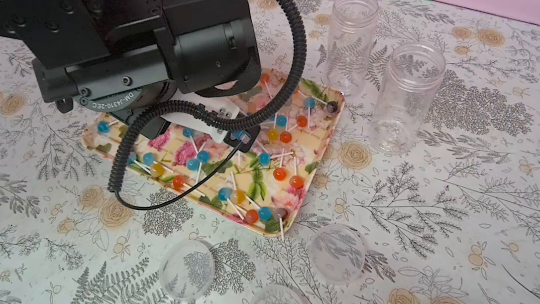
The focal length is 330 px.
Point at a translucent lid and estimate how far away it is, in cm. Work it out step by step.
Location: (187, 270)
Edge pixels: (164, 258), (211, 282)
Span in pixels = √((211 − 164)² + (282 − 258)²) = 53 px
Real span ≈ 5.7 cm
Distance = focal length × real span / span in pixels = 330 × 5.7 / 53 = 35.5 cm
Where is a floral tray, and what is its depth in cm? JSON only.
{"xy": [270, 192], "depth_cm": 38.8}
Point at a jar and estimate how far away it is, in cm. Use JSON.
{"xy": [412, 77], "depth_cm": 34.3}
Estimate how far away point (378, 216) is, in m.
0.368
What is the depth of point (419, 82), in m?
0.321
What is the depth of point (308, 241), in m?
0.356
